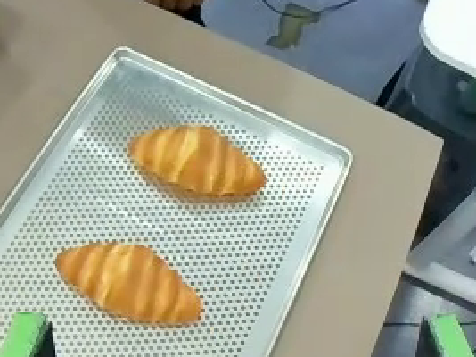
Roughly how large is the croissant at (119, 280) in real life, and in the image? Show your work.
Actual size ≈ 13.1 cm
Edges: (59, 273), (194, 290)
Apparent size = √((194 − 59)² + (290 − 273)²) = 136 px
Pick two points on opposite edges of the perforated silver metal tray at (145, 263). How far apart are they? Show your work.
Actual size ≈ 31.0 cm
Edges: (10, 198), (279, 328)
Apparent size = √((279 − 10)² + (328 − 198)²) = 299 px
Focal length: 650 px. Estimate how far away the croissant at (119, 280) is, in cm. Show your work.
Depth = focal length × actual size ÷ apparent size = 650 × 13.1 ÷ 136 = 62.6 cm
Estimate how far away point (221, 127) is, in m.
0.73
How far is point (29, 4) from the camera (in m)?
0.78
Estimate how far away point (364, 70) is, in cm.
194.5
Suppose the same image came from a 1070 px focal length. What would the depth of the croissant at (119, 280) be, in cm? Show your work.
Depth = focal length × actual size ÷ apparent size = 1070 × 13.1 ÷ 136 = 103.1 cm
